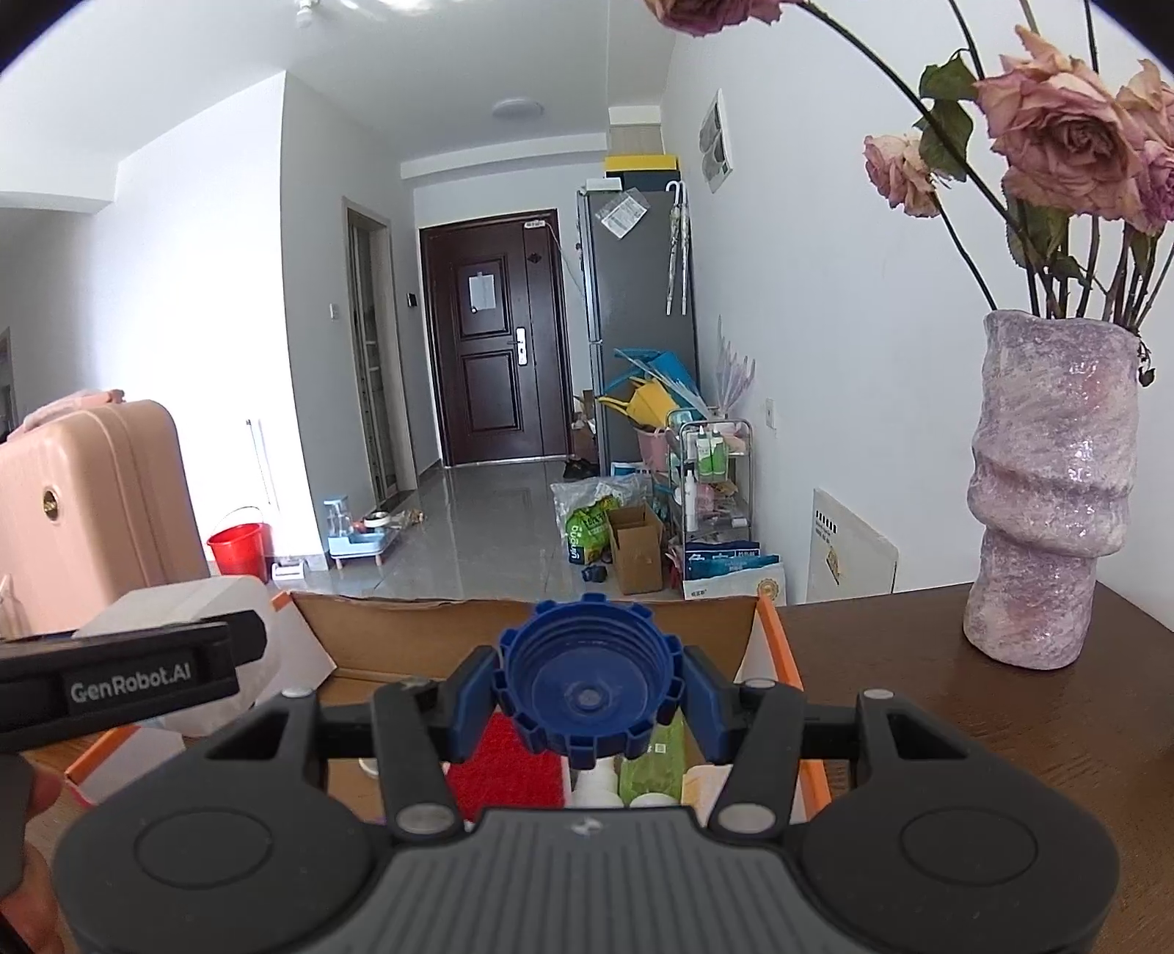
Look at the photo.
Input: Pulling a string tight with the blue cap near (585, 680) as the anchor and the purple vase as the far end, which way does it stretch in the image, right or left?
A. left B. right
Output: B.
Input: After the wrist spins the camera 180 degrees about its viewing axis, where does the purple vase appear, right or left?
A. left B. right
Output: A.
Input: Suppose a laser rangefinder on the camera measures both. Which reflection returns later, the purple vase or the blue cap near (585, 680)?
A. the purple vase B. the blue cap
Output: A.
